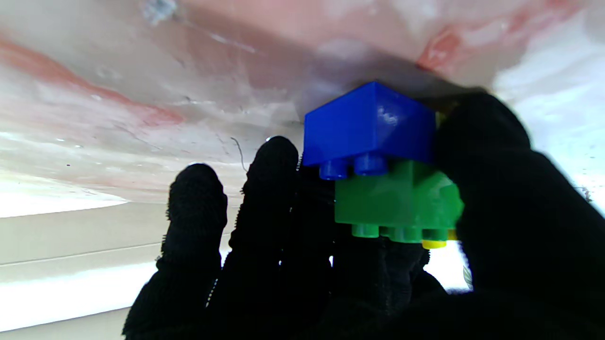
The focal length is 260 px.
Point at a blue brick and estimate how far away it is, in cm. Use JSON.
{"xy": [372, 128], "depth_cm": 6.7}
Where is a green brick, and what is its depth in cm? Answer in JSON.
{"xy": [406, 201], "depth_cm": 7.3}
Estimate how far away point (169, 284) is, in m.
0.090
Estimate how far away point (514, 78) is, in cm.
7.2
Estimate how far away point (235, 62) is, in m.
0.067
